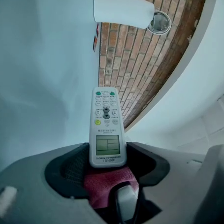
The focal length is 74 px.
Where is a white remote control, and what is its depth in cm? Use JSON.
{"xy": [106, 125], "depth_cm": 9.6}
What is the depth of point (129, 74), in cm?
61.6
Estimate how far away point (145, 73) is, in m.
0.599
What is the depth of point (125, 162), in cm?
7.8
